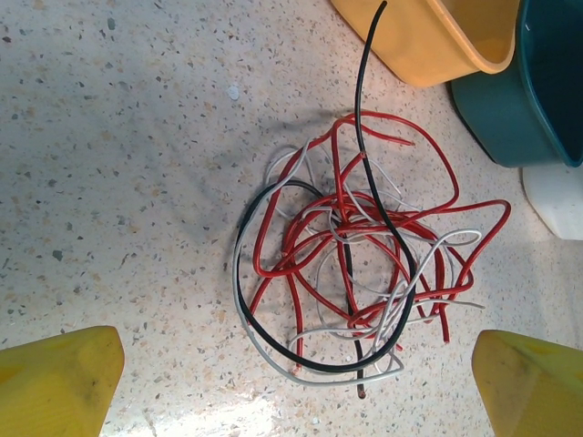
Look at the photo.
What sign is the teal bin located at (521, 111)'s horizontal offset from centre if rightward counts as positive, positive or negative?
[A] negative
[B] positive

[B]

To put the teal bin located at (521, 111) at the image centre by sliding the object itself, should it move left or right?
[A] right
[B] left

[B]

